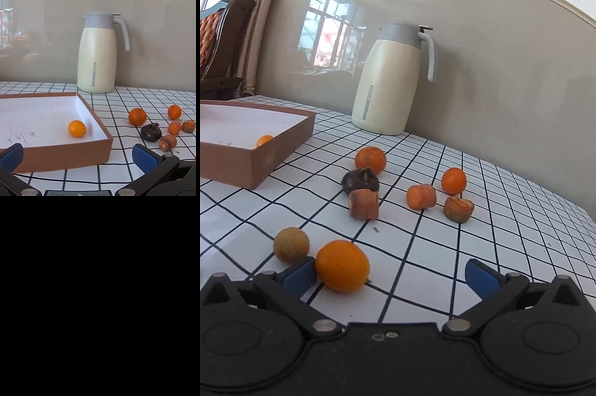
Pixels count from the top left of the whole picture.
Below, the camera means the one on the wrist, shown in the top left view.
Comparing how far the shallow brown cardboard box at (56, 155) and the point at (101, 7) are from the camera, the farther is the point at (101, 7).
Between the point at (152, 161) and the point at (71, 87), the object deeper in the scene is the point at (71, 87).
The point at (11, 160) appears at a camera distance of 100 millimeters.
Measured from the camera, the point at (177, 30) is 636 millimeters away.
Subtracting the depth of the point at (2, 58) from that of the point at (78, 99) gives -227 millimeters.
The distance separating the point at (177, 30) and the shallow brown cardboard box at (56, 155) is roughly 705 millimeters.
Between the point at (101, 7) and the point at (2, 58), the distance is 472 millimeters.
